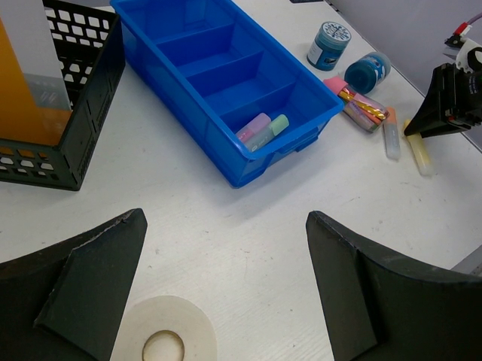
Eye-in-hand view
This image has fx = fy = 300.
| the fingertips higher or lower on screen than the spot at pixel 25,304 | higher |
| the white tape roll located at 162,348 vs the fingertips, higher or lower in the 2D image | lower |
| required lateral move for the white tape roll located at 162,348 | left |
